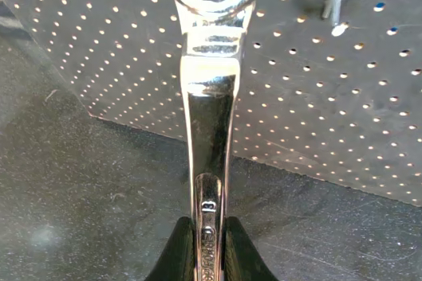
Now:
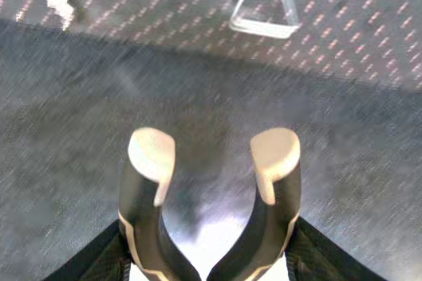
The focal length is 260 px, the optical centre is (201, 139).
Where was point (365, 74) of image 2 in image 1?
out of view
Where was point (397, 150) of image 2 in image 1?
out of view
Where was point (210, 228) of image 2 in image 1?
out of view
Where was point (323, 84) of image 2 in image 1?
out of view
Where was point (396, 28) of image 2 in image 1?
out of view
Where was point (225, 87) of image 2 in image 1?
[409, 239]
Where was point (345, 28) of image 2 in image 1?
out of view
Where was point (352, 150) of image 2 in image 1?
out of view
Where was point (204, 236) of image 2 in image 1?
out of view
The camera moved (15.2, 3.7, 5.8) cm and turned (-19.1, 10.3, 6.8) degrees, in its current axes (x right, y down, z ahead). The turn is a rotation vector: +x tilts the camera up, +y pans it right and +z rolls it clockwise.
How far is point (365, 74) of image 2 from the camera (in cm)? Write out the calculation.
Match in image 1: out of view, so can't triangulate
Depth by eye ≈ 27.2 cm
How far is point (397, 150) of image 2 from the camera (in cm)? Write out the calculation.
Match in image 1: out of view, so can't triangulate
Depth by eye ≈ 27.1 cm
